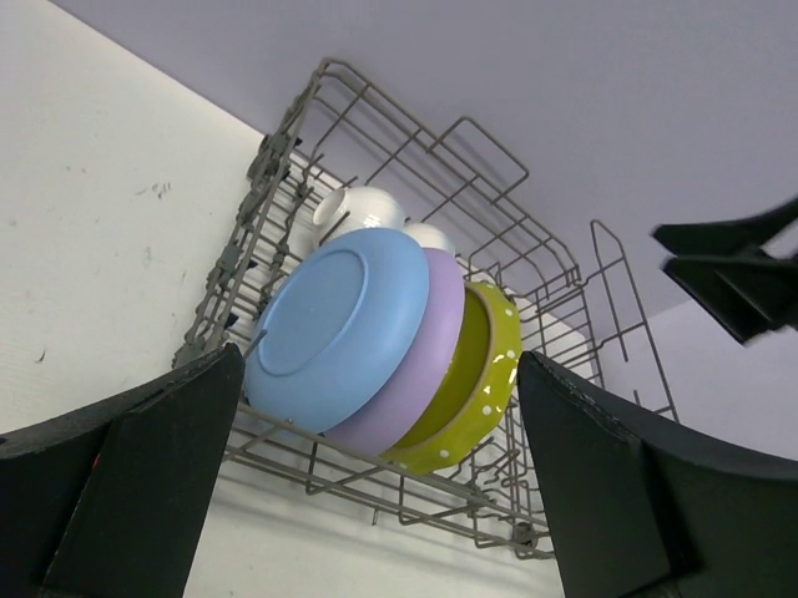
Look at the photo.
Along the camera's axes, how far is it from the blue plate at (342,323) to the lavender plate at (383,420) in each of left/right, up/down and forward/back? Measure in cm. Positive means left and up and forward. Format: JSON
Answer: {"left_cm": -2.9, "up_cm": -6.3, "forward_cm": -2.3}
Quick check: if the gripper pushes 70 centimeters straight ahead, do the fingertips stop short of the white bowl at (372,208)? Format: JSON
Answer: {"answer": false}
Which lateral side of the fingertips, as seen in the photo, is the white bowl at (372,208) on? Format: JSON
Answer: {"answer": "left"}
Starting at the white bowl at (372,208) in the picture, would you move down or up to reach the lavender plate at (383,420)? Format: JSON
Answer: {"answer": "down"}
